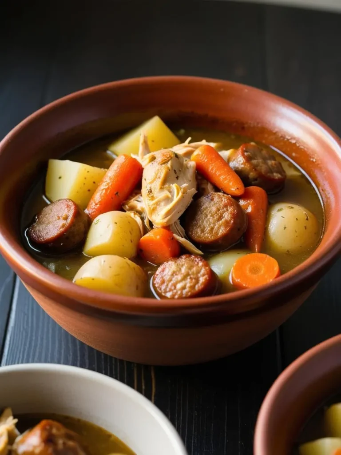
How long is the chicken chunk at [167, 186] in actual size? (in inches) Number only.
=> 1.6
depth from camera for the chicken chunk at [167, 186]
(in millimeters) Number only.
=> 466
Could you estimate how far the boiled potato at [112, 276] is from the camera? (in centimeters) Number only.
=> 43.1
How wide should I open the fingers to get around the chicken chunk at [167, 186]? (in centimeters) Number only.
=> 2.9
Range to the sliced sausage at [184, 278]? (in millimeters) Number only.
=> 435
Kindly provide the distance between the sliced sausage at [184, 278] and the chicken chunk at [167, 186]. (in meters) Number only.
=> 0.057
